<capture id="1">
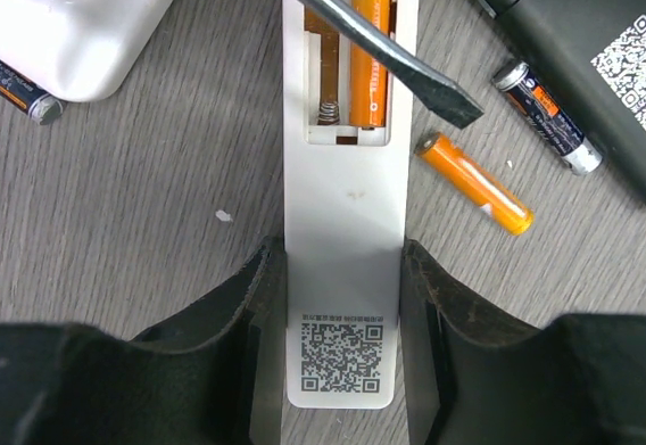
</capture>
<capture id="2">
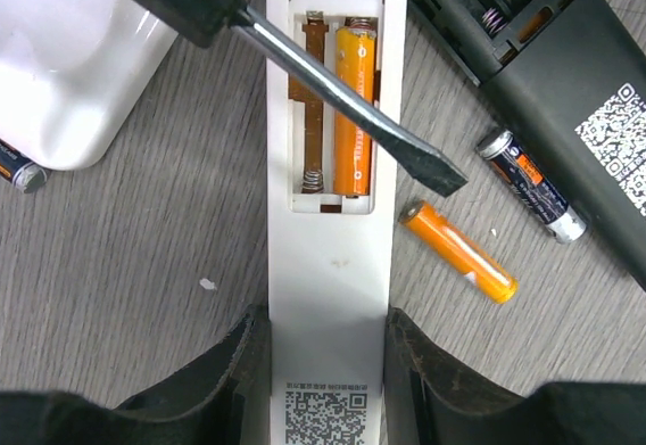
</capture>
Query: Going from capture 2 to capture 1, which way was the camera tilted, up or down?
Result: Down
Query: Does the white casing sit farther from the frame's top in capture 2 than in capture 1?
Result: Yes
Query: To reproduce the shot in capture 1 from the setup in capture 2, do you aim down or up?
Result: Down
